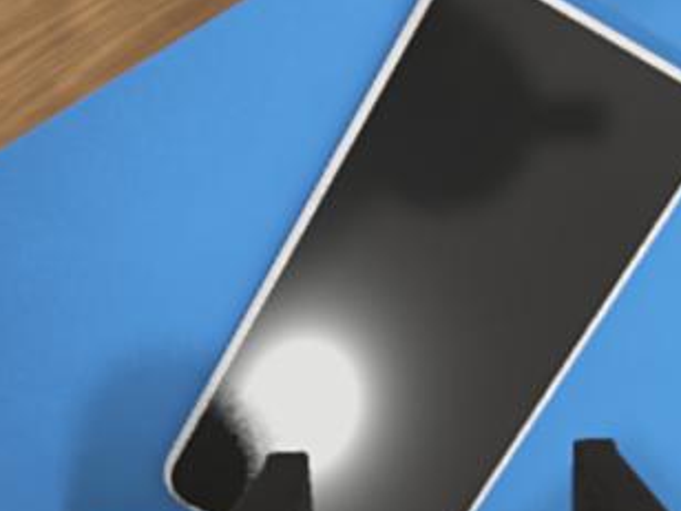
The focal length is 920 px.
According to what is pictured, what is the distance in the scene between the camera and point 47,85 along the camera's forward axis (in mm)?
1194

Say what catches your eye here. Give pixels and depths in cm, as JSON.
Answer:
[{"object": "phone", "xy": [447, 270], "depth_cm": 21.9}]

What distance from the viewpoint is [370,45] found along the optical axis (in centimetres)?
21.1

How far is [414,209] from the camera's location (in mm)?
215

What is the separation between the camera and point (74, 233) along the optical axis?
9.22 inches

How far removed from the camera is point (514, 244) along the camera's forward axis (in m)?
0.215
